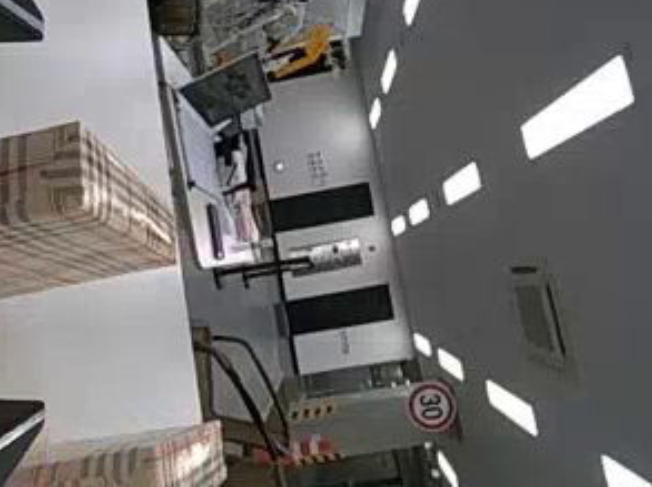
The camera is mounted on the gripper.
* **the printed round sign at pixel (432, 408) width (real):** 42.1 centimeters.
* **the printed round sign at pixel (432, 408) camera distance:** 453.1 centimeters.
